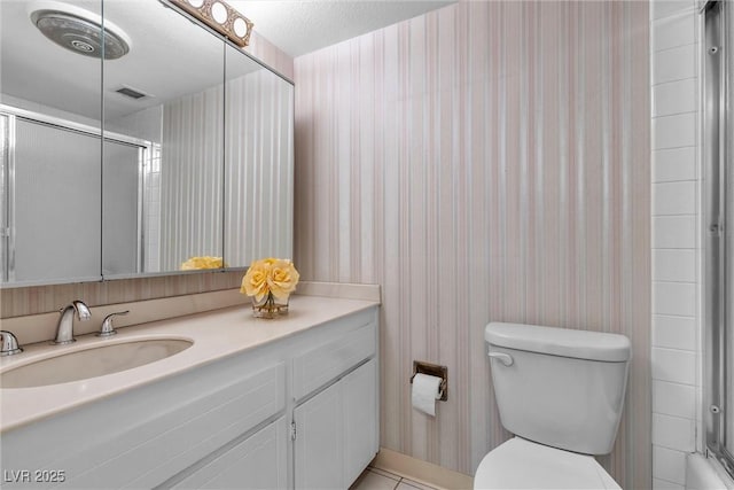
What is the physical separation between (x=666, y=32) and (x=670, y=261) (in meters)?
0.80

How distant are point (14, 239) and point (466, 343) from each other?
1590mm

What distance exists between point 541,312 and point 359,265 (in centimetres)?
87

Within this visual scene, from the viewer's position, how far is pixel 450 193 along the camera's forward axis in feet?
5.12

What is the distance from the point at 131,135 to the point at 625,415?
2030 millimetres

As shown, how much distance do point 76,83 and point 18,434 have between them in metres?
0.97

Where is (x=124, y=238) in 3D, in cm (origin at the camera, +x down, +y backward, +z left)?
(-2, -114, 82)

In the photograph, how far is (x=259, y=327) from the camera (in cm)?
119

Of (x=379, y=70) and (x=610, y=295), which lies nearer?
(x=610, y=295)

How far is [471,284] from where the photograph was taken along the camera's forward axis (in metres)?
1.51

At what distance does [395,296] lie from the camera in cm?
169

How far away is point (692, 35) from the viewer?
1157 mm

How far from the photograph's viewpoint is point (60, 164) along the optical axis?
3.25 ft

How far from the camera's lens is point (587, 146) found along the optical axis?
1.31m

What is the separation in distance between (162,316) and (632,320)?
5.84 ft

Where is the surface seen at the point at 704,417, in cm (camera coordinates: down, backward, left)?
(58, -114, -113)

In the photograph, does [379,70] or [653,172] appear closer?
[653,172]

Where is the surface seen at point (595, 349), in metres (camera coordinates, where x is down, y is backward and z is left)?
(0.35, -1.13, -0.77)

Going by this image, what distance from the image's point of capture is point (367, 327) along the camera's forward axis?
1608 millimetres

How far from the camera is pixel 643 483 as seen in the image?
1.24 metres

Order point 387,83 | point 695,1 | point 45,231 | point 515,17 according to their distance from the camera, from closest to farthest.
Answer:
point 45,231 < point 695,1 < point 515,17 < point 387,83

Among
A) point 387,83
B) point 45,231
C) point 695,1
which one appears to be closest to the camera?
point 45,231

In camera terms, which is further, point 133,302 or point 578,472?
point 133,302
